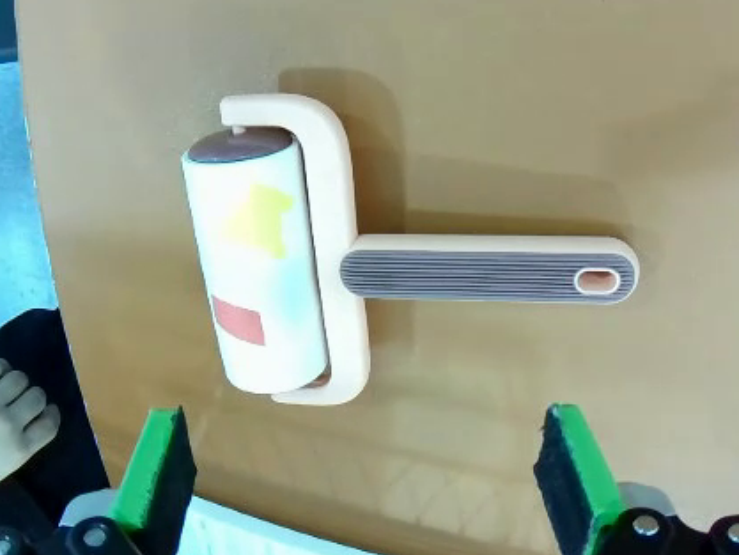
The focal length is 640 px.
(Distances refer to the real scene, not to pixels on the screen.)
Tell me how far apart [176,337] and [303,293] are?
0.135 m

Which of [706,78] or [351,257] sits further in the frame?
[351,257]

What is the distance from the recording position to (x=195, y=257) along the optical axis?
1.039 feet

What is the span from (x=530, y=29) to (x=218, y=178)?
0.403 ft

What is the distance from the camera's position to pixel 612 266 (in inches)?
8.72

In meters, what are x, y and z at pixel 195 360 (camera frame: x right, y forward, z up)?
(-0.099, 0.355, -0.048)

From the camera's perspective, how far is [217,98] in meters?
0.269

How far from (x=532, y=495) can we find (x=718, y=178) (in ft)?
0.620

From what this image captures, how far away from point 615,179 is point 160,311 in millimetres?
246

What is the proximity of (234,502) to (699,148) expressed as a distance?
13.90 inches

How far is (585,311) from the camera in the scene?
0.257 meters

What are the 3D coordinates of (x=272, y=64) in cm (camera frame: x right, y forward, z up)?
(-4.1, 25.3, 8.7)

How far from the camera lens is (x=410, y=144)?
9.81 inches

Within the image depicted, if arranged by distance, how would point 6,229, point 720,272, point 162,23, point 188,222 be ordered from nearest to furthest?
point 720,272 → point 162,23 → point 188,222 → point 6,229

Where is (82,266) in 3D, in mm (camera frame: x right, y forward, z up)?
(-168, 351, 5)

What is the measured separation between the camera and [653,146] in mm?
217

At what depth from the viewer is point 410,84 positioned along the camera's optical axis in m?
0.237

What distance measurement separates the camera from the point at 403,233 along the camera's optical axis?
0.269 m

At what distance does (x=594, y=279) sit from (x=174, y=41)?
0.202 metres

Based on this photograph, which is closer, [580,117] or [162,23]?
[580,117]

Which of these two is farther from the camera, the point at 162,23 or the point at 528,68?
the point at 162,23

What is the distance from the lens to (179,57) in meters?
0.265

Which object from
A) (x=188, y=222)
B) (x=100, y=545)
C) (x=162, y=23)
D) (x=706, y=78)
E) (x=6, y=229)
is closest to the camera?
(x=100, y=545)
